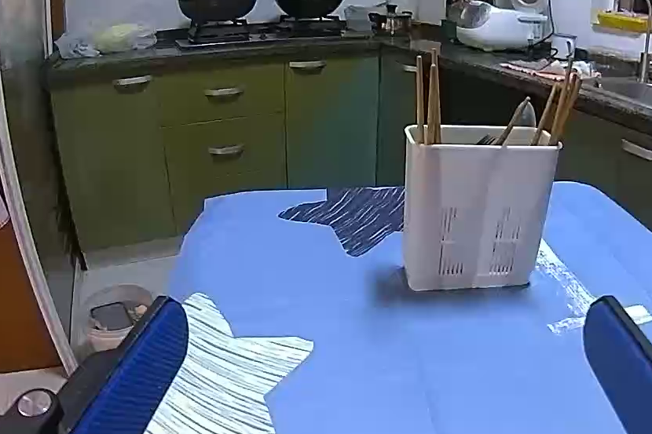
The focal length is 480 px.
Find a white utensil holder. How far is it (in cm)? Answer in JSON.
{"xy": [478, 202], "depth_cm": 44.4}
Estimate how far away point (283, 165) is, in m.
1.891
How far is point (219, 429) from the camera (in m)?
0.300
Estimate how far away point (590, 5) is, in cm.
161.8
